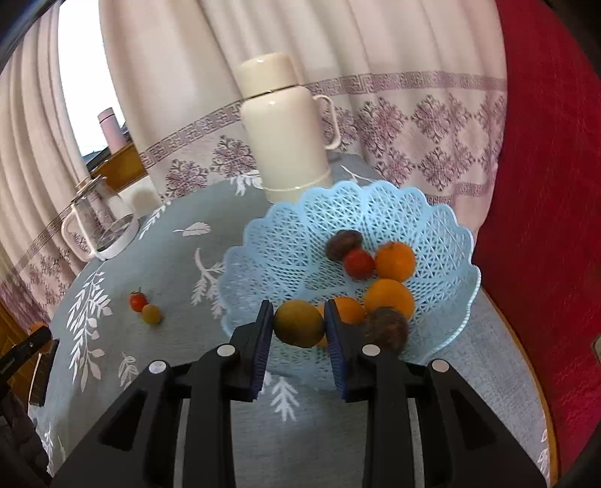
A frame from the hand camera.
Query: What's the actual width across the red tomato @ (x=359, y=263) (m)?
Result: Roughly 0.028 meters.
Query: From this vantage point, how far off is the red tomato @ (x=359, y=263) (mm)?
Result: It's 202 millimeters away.
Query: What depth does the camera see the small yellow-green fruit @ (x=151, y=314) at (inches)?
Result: 9.1 inches.
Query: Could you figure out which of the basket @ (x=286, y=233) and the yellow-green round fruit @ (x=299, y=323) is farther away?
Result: The basket is deeper.
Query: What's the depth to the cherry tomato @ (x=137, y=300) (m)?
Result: It's 0.256 meters away.
